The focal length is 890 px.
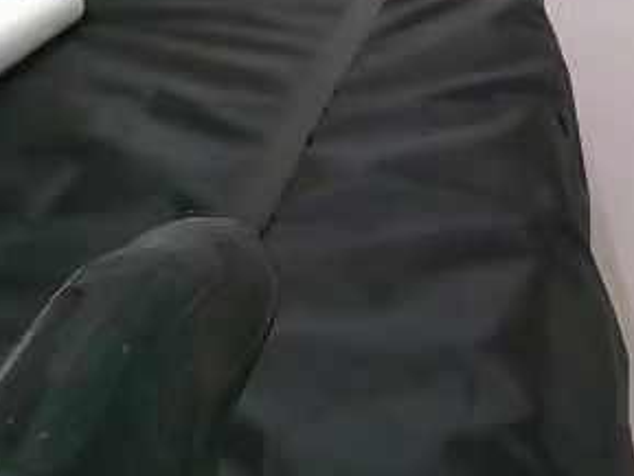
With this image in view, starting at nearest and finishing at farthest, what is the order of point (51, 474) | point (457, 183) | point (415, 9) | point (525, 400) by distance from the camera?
point (51, 474) < point (525, 400) < point (457, 183) < point (415, 9)

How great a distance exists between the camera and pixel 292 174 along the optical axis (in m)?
0.350

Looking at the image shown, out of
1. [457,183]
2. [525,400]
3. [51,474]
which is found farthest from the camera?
[457,183]

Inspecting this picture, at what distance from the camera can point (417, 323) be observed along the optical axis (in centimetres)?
25.5

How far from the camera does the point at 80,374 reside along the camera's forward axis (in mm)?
69

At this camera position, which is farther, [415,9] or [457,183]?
[415,9]

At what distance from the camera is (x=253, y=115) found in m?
0.409

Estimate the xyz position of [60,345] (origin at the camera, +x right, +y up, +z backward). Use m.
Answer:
(-0.019, -0.008, -0.072)

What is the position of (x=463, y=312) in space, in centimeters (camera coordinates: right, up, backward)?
(4.3, -2.2, -25.8)

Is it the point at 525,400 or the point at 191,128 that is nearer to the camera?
the point at 525,400

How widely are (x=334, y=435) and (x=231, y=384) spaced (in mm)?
136

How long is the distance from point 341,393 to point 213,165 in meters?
0.156

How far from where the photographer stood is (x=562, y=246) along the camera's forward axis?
28.7 centimetres

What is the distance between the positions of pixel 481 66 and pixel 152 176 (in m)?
0.170

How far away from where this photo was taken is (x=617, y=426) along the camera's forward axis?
228mm

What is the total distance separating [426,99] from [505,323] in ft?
0.574

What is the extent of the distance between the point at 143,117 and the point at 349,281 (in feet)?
0.594

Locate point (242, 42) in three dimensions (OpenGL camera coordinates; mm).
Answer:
(-41, 109, -501)

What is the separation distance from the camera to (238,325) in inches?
3.51

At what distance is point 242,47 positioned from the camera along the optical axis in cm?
49.4

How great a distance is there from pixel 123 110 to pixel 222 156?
0.261 feet

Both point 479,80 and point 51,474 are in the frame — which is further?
point 479,80

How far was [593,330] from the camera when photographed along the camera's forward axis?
0.255 m
